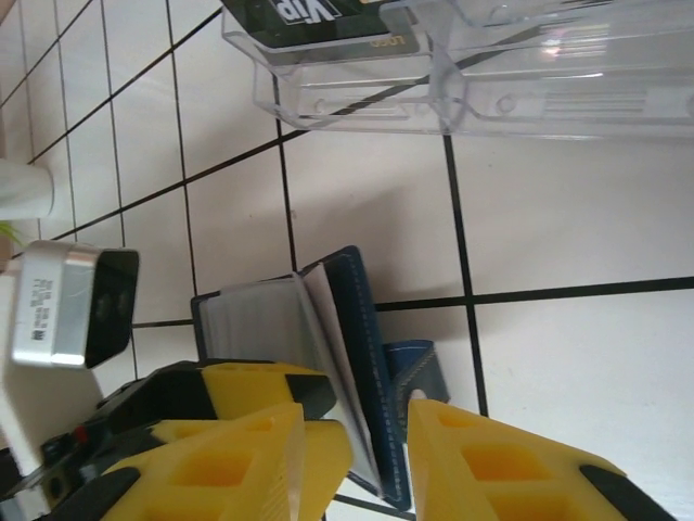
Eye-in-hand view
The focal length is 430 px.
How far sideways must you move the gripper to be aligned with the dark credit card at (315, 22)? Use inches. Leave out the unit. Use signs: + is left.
0.6
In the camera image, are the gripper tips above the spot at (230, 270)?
no
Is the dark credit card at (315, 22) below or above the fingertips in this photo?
above
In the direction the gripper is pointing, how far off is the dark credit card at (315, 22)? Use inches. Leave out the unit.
5.1
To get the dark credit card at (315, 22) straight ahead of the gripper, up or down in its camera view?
up
